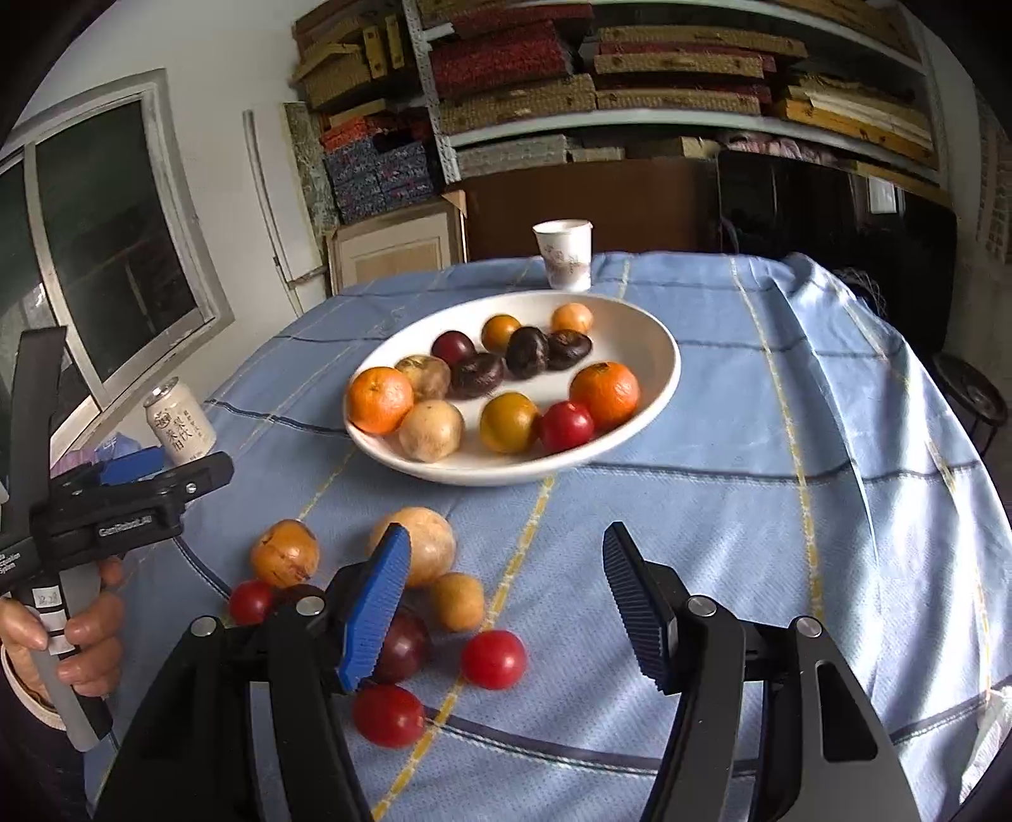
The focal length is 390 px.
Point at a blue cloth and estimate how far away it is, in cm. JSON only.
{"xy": [806, 472], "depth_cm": 19.1}
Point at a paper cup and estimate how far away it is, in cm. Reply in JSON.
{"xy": [563, 241], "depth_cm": 42.8}
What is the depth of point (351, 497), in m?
0.252
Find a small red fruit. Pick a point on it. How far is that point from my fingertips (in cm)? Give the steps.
Where the fingertips would meet: pixel (512, 538), depth ≈ 12.9 cm
Small red fruit: pixel (567, 423), depth ≈ 21.2 cm
Ahead = object depth - fingertip depth = 21.2 - 12.9 = 8.3 cm
Right of the fingertips ≈ 3.1 cm
Down from the fingertips ≈ -4.1 cm
Straight-line distance = sqrt(ahead^2 + right^2 + down^2) = sqrt(8.3^2 + 3.1^2 + (-4.1)^2) = 9.8 cm
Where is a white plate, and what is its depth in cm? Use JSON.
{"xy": [627, 335], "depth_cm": 31.9}
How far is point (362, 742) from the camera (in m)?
0.124
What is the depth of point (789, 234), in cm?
82.8
